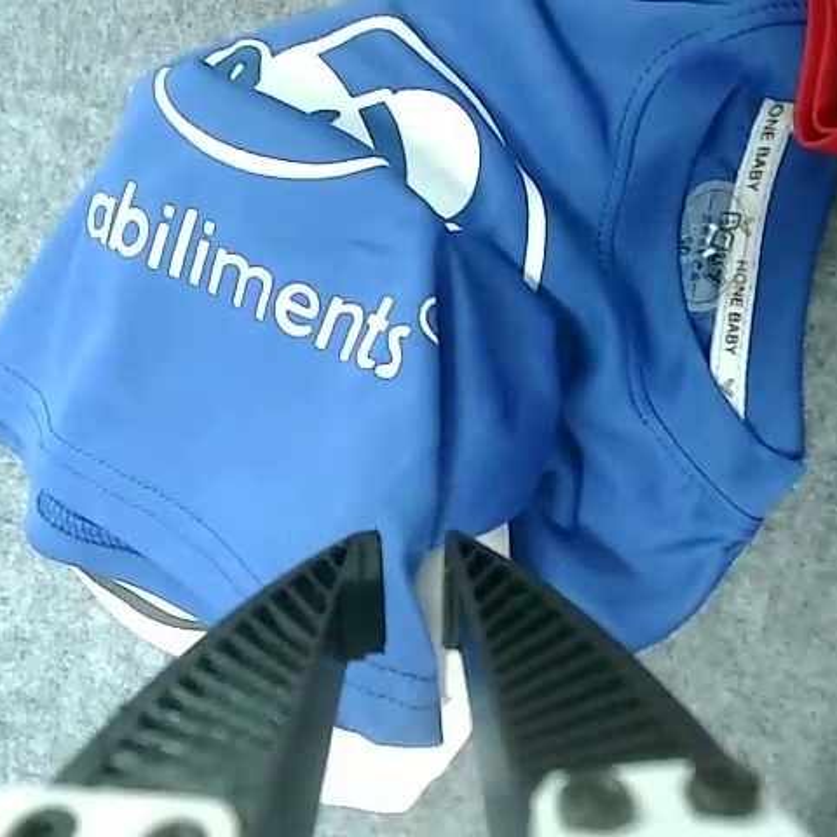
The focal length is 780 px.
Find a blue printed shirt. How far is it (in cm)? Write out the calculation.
Pixel: (274, 401)
Endpoints: (176, 59), (739, 547)
Span in pixels = √((739 - 176)² + (547 - 59)²) = 745 px
Real span ≈ 21.7 cm
Depth = focal length · real span / span in pixels = 780 · 21.7 / 745 = 22.7 cm
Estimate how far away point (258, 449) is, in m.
0.210
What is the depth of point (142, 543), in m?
0.222
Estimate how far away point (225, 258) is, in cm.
21.2
